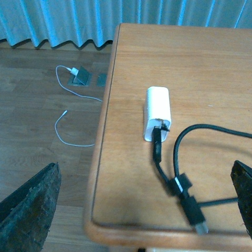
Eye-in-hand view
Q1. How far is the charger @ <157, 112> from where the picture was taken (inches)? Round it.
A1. 8 in

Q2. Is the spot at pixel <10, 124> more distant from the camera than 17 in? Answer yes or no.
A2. yes

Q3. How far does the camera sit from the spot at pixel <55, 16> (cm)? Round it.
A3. 124 cm

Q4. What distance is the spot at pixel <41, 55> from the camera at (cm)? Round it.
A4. 133 cm

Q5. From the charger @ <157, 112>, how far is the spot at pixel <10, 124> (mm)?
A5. 904 mm

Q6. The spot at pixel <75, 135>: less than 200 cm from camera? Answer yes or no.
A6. yes

